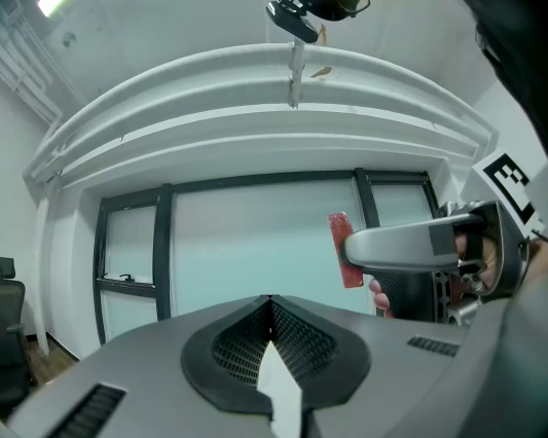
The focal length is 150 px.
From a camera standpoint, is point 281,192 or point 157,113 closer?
point 157,113

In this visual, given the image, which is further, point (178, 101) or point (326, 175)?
point (326, 175)

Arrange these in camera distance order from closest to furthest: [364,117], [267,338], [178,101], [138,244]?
[267,338]
[178,101]
[364,117]
[138,244]

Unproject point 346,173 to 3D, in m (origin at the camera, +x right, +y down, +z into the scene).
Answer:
(0.628, -0.396, 1.248)

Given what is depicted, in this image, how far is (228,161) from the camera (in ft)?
3.363

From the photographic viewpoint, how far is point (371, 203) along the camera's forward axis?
1.156 meters

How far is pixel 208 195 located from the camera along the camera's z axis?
1.224m

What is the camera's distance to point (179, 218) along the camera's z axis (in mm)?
1178

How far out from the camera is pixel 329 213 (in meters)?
1.194

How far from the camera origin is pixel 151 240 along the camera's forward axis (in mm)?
1108

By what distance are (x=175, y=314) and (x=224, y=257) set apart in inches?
25.04

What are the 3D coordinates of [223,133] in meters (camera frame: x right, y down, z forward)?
(-0.350, -0.604, 0.985)

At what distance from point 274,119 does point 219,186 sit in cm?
65.5

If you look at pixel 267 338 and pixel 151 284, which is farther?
pixel 151 284

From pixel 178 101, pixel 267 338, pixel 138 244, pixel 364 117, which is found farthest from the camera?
pixel 138 244

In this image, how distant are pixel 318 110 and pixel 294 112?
0.518 ft

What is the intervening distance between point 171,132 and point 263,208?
890 millimetres

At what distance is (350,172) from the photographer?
1.250 m

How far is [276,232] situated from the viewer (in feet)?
3.789

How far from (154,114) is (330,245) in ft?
4.910

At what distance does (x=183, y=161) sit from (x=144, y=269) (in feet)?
3.176

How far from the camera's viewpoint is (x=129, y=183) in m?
1.030

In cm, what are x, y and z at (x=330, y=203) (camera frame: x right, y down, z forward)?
(45.6, -13.0, 121.4)
